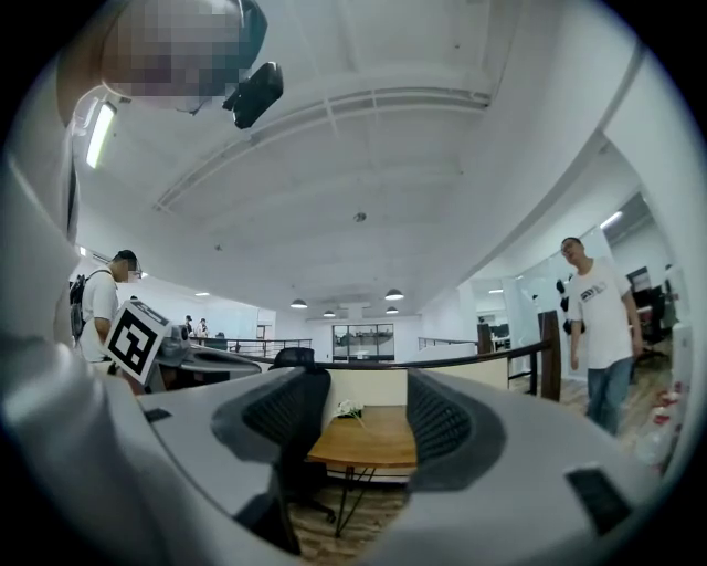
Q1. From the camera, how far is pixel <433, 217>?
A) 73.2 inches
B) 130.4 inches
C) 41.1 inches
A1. B)

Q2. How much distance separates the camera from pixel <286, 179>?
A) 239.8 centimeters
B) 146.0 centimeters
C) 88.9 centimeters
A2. A)

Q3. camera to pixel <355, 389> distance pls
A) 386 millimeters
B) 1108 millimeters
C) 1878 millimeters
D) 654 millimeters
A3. B)

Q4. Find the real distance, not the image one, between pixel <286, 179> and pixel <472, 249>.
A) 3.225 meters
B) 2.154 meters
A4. A)

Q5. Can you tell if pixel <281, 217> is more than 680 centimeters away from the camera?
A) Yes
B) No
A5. B)

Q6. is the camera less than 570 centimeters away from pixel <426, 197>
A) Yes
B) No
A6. A)

